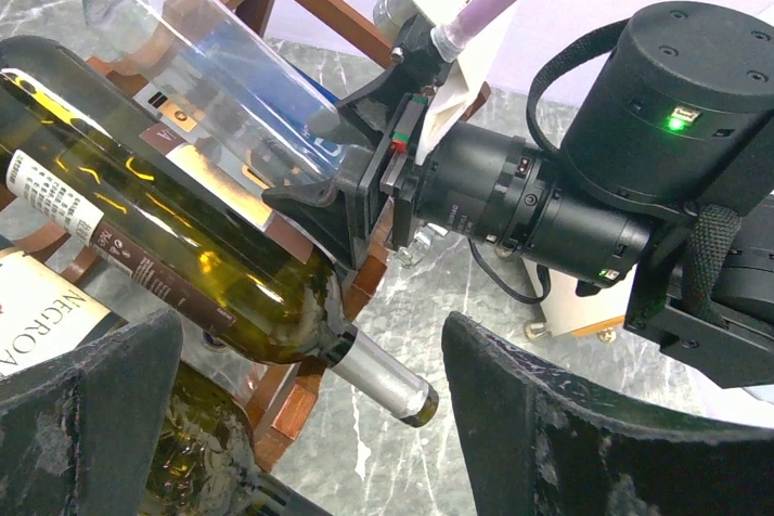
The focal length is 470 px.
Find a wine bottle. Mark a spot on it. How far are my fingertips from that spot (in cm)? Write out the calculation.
Where the fingertips would meet: at (310, 314), depth ≈ 14.9 cm
Wine bottle: at (44, 125), depth ≈ 20.2 cm
Forward = object depth - fingertip depth = 20.2 - 14.9 = 5.3 cm
Right of the fingertips ≈ -11.8 cm
Down from the fingertips ≈ -7.6 cm
Total distance = sqrt(forward^2 + right^2 + down^2) = sqrt(5.3^2 + (-11.8)^2 + (-7.6)^2) = 15.0 cm
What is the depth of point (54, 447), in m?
0.08
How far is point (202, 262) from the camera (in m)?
0.22
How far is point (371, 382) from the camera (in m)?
0.27
